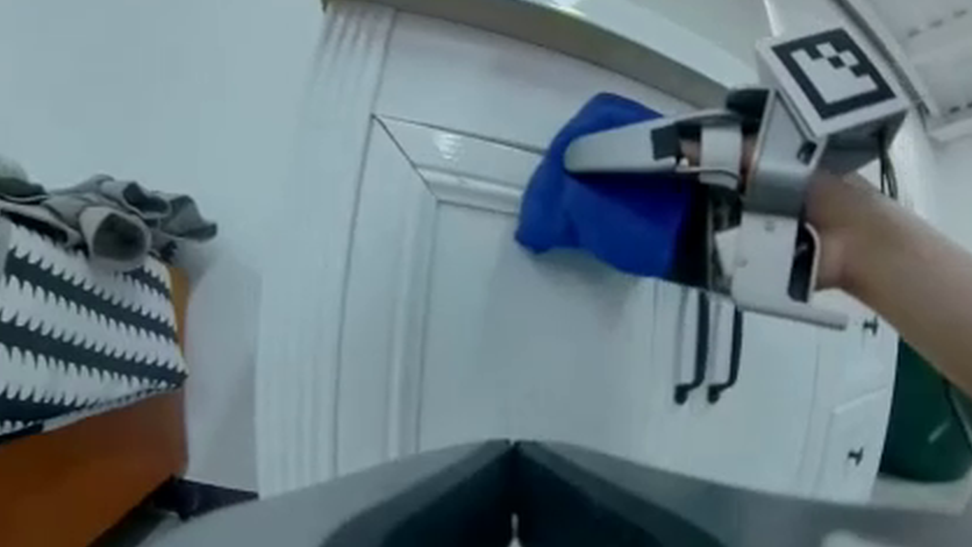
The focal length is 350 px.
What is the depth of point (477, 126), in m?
0.233
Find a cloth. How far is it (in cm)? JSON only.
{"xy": [601, 189], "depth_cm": 20.5}
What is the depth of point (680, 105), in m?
0.290
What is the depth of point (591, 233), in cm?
20.6
